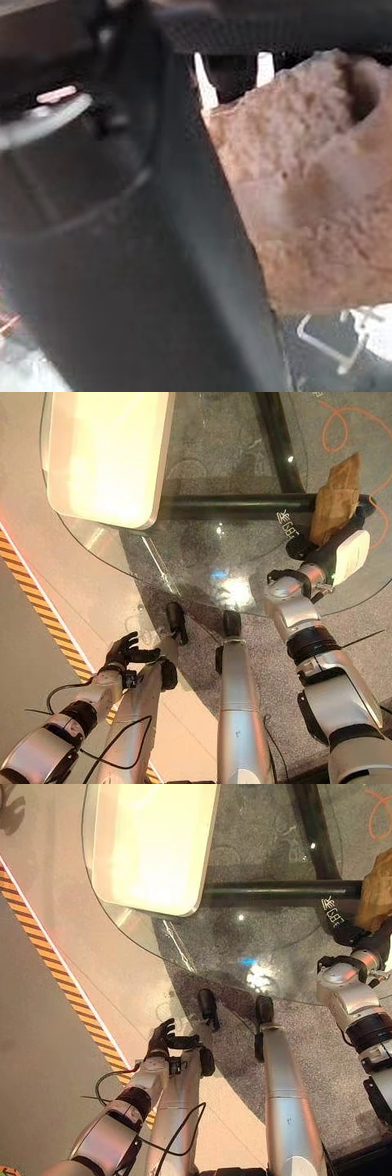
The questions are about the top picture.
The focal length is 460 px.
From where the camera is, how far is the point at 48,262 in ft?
0.21

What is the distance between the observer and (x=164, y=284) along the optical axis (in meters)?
0.07

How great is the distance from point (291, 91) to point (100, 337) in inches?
2.39

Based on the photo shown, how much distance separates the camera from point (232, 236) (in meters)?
0.08

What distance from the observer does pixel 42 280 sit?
0.214 feet

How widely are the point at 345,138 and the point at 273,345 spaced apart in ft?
0.14

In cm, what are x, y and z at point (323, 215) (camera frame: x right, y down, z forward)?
(2.7, 0.4, 9.4)

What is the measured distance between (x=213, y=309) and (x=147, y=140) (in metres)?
0.03

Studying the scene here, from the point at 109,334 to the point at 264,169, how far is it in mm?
48

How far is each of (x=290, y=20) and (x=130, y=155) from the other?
0.03 metres

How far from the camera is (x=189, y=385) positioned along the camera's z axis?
8.0 centimetres

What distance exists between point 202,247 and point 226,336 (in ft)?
0.06

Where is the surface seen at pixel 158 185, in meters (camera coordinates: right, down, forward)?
(-0.005, -0.001, 0.062)

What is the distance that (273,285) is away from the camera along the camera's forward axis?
0.10 metres

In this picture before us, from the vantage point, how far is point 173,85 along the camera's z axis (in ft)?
0.21

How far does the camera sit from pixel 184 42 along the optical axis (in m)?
0.07

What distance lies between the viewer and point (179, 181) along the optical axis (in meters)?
0.07

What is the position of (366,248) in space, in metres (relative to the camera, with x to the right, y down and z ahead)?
(0.035, 0.011, 0.092)
